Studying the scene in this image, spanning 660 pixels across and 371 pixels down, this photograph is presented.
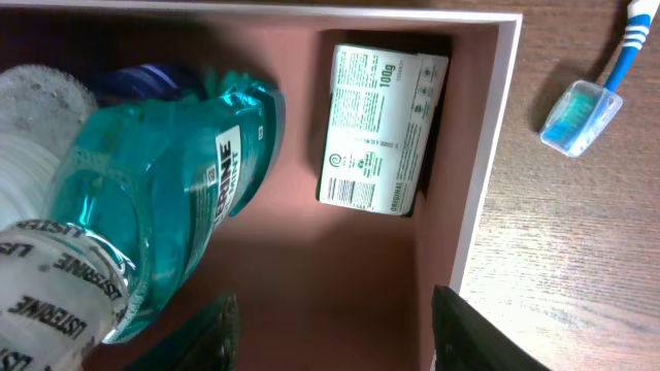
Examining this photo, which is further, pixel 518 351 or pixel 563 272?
pixel 563 272

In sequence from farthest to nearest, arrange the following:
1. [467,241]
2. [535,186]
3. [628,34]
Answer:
[535,186], [628,34], [467,241]

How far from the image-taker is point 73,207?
7.7 cm

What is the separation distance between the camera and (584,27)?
0.569ft

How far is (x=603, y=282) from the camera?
0.227m

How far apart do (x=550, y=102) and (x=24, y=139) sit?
0.239 metres

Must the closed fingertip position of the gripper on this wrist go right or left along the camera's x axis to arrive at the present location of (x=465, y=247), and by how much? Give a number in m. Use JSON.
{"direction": "right", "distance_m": 0.053}

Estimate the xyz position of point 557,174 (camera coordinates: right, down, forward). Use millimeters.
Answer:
(141, -6, 203)

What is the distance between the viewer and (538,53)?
0.180 m

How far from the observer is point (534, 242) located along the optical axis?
0.725 ft

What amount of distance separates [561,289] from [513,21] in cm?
21.2

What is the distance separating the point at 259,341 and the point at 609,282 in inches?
9.48

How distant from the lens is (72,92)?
10.9 centimetres

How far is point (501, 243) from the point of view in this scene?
223 millimetres

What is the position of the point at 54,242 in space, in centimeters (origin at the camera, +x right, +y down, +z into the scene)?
(-5.6, 1.2, 6.7)

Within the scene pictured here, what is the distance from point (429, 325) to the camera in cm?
16.7

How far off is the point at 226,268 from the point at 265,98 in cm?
13.7

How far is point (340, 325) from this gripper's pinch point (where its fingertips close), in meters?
0.157

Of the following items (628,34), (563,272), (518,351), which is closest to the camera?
(518,351)

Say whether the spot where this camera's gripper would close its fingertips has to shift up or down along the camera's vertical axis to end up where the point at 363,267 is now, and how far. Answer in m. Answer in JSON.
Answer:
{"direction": "down", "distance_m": 0.024}

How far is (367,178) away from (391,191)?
1.5 centimetres

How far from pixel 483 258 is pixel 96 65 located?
0.266m

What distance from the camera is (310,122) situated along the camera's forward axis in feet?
0.667

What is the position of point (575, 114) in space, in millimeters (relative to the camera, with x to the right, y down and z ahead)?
(132, -37, 176)

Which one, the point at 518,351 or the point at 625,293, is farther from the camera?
the point at 625,293

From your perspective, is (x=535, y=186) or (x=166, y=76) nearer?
(x=166, y=76)

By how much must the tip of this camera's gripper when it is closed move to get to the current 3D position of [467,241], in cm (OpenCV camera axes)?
(5.4, -1.3, 3.2)
